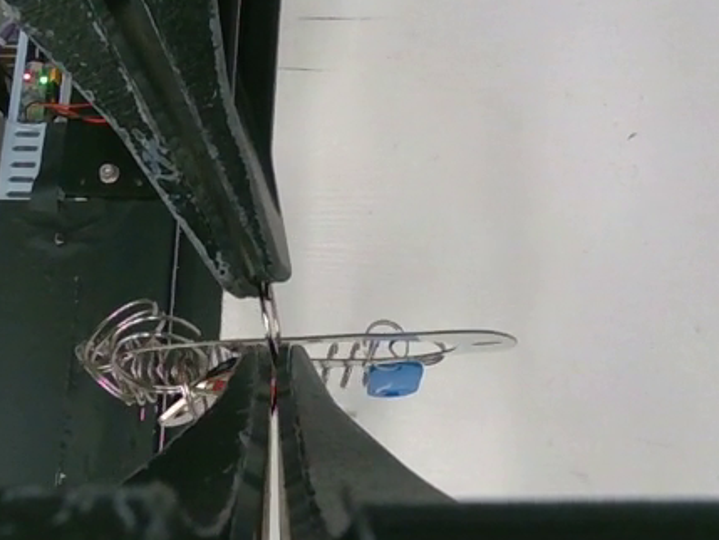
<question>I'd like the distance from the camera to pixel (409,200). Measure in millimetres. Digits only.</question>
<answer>493</answer>
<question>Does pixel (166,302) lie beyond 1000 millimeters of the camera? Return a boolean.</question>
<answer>False</answer>
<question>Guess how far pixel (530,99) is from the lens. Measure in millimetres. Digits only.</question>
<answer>514</answer>
